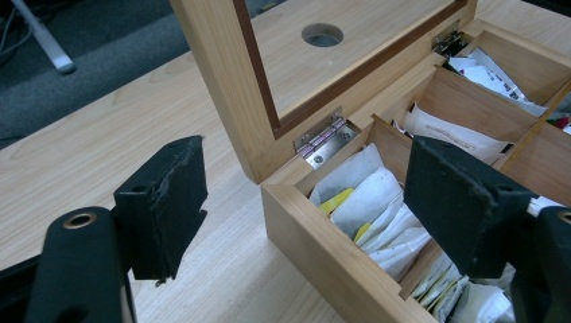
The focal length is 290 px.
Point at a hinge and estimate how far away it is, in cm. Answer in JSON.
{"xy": [327, 137], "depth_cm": 16.5}
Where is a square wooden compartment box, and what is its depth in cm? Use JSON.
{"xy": [284, 84], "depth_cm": 29.9}
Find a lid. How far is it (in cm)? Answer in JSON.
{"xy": [284, 62], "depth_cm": 31.9}
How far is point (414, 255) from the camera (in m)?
0.135
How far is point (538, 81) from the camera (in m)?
0.218
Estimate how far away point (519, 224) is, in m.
0.058
